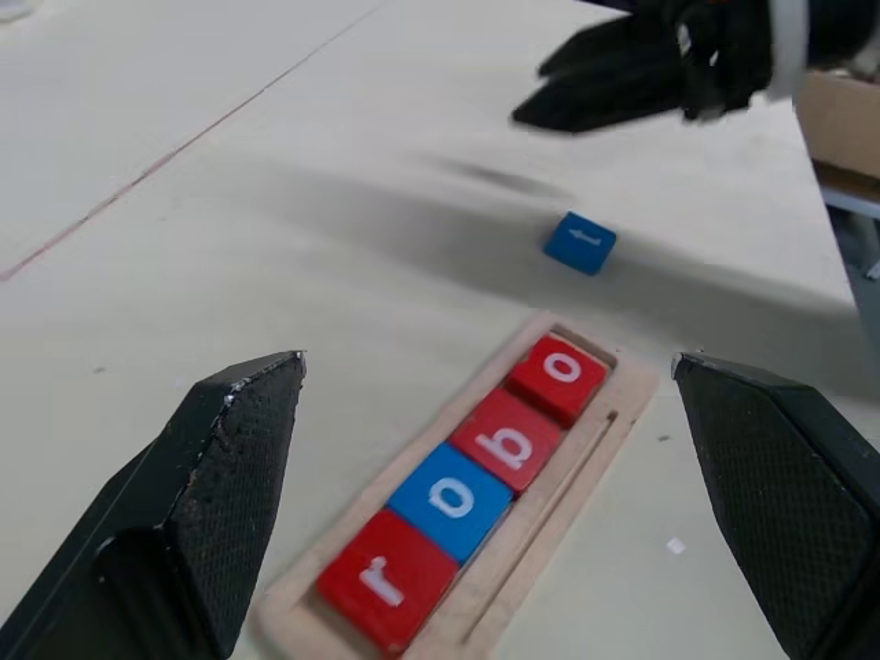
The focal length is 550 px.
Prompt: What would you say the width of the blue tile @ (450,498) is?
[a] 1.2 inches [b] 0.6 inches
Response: [a]

